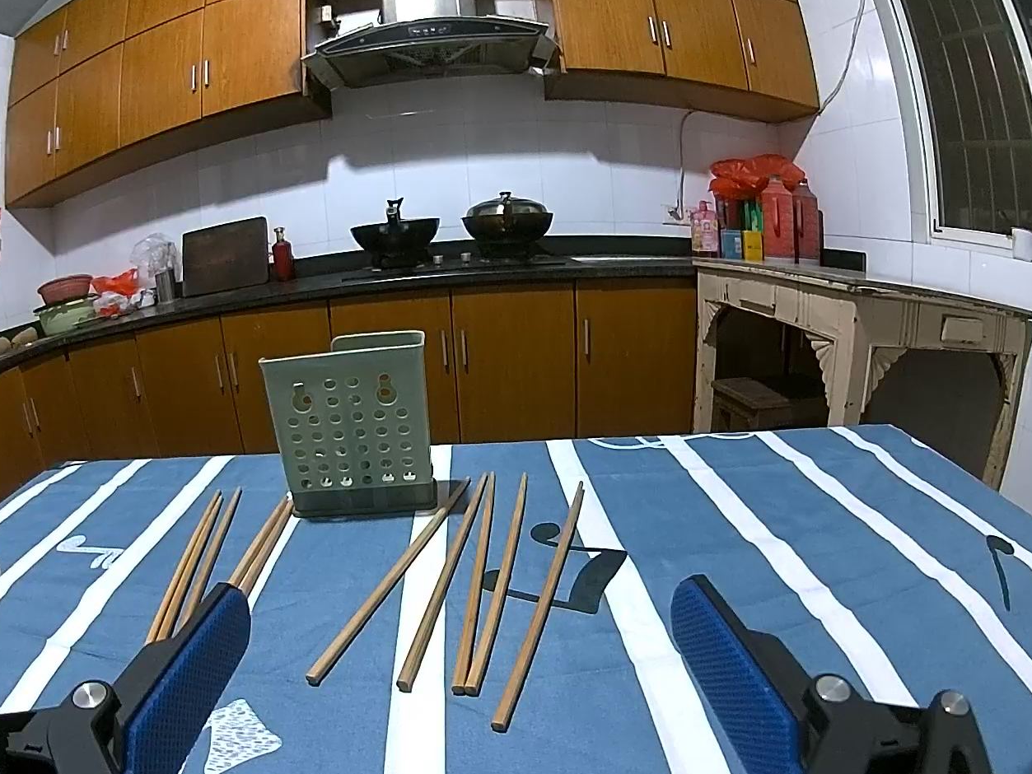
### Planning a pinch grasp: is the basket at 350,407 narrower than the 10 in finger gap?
yes

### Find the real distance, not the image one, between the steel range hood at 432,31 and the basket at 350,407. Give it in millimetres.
1609 mm

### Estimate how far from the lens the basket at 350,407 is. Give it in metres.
0.402 m

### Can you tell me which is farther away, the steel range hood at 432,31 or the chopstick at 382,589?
the steel range hood

